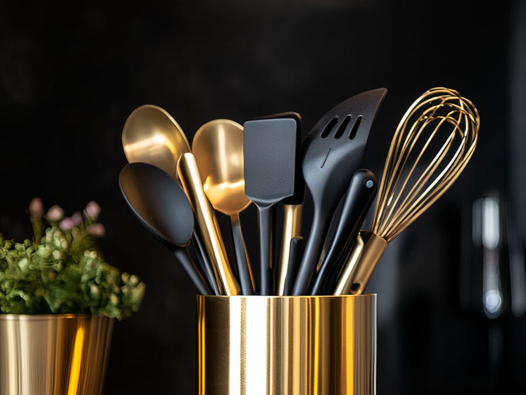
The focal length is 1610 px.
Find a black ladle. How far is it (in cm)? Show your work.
Pixel: (162, 212)
Opposite edges: (132, 163), (209, 293)
Apparent size = sqrt((209 - 132)^2 + (293 - 163)^2) = 151 px
True size: about 10.7 cm
Depth = focal length * true size / apparent size = 1610 * 10.7 / 151 = 114.1 cm
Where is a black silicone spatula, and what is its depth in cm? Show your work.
Pixel: (334, 167)
Opposite edges: (293, 292), (358, 94)
Apparent size = sqrt((358 - 293)^2 + (292 - 94)^2) = 208 px
True size: about 14.5 cm
Depth = focal length * true size / apparent size = 1610 * 14.5 / 208 = 112.2 cm
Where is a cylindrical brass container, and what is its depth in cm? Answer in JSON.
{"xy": [286, 392], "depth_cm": 108.4}
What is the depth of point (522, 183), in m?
1.650
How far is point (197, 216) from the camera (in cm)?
116.2
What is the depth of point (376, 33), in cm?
152.6
